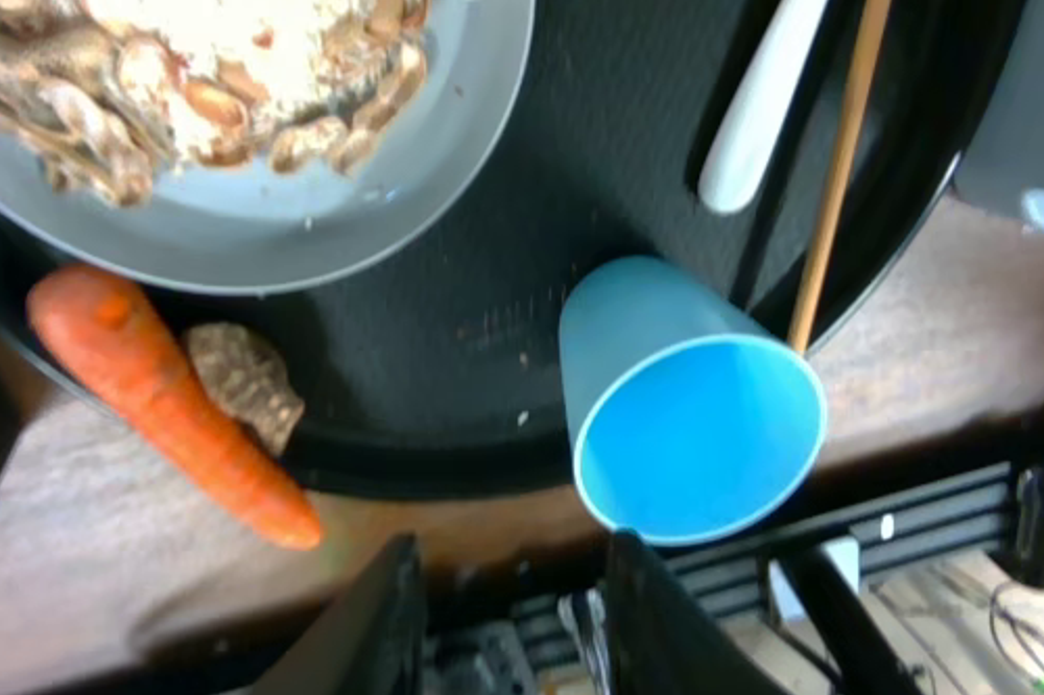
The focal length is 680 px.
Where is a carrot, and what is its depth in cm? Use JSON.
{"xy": [95, 322], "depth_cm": 21.4}
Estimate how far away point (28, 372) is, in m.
0.257
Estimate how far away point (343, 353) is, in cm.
26.6
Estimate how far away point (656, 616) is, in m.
0.068
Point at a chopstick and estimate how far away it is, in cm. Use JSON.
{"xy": [880, 24], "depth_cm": 21.9}
